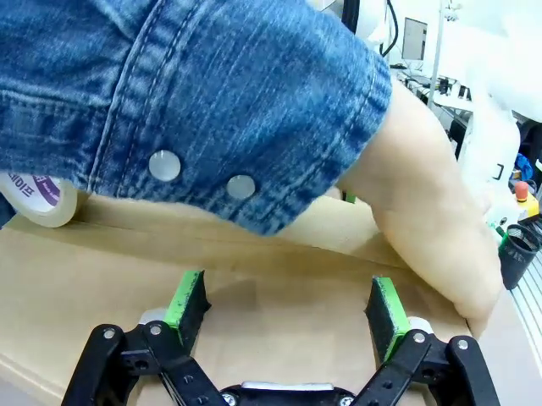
### Can you estimate how far pixel [500, 115] is from pixel [472, 77], in centimetres? Number only.
9.9

### I need to know if pixel [472, 77] is closer than 30 cm to the camera.
no

### What is the range offset of pixel [533, 166] behind pixel [500, 115], in centimetres? Number only.
103.4

